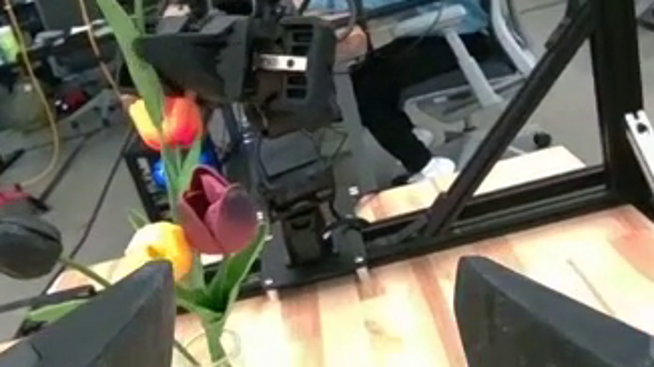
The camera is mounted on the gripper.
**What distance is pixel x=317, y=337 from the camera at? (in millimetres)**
Pixel x=317, y=337 sits about 674 mm away.

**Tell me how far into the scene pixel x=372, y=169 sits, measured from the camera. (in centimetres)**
The depth is 245.8 cm.

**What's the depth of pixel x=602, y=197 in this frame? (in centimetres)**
Close to 76.4 cm.

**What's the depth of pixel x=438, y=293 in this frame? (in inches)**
Close to 27.4 in.

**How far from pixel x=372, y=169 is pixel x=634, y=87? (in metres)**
Roughly 1.758 m.

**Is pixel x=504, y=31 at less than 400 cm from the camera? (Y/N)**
Y

